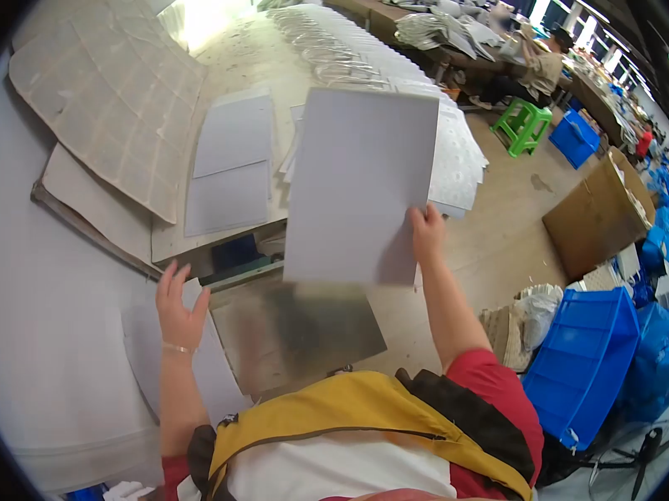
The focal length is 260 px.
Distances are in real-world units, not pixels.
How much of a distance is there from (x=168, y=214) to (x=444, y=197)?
2.862 feet

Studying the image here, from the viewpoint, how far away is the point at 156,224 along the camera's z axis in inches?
26.62

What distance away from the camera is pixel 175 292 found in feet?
1.094

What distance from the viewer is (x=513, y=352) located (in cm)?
93.9

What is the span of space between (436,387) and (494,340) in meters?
1.217

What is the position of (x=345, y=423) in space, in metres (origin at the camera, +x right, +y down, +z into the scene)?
(0.010, 0.187, 0.232)

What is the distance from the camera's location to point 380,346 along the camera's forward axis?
0.520 metres

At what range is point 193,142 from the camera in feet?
2.698

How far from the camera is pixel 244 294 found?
554 millimetres

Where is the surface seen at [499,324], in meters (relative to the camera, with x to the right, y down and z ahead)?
(0.855, 0.395, 1.097)

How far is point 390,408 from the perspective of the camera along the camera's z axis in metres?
0.234

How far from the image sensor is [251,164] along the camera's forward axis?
0.735 metres

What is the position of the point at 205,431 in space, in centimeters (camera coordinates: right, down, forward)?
(-17.9, 24.8, 25.4)

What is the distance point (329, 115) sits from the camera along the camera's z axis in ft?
1.928
